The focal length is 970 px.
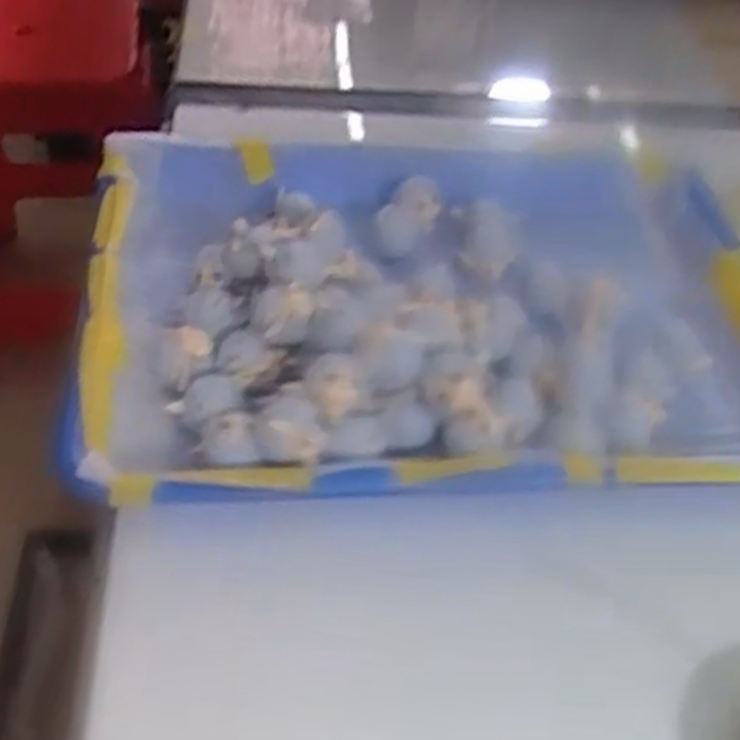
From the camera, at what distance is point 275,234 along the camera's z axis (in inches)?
18.18

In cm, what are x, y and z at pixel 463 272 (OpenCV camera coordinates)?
(4.8, -5.0, 50.3)

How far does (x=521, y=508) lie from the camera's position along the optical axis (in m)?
0.397

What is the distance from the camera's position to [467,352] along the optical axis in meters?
0.404

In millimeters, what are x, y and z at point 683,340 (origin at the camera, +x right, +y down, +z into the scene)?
(153, -14, 471)

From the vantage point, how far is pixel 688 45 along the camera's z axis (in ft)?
3.401

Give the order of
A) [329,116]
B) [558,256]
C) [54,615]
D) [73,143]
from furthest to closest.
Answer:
[73,143] > [54,615] > [329,116] > [558,256]

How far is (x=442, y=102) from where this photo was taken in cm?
66.2

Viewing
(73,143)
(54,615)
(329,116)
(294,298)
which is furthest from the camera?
(73,143)

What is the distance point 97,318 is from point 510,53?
0.872 meters

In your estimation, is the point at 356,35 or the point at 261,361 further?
the point at 356,35

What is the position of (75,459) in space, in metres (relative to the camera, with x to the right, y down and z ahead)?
(-0.110, 0.034, 0.368)

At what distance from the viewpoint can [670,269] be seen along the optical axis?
0.508 meters

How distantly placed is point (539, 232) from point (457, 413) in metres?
0.151

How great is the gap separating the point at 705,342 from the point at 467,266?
0.410 ft

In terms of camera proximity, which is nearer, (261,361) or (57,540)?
(261,361)

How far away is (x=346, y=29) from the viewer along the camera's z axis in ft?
4.130

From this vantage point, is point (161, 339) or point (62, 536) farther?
point (62, 536)

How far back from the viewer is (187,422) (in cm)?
40.9

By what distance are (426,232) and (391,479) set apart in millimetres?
168

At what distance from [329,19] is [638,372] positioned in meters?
0.919

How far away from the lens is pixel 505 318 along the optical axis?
1.454ft
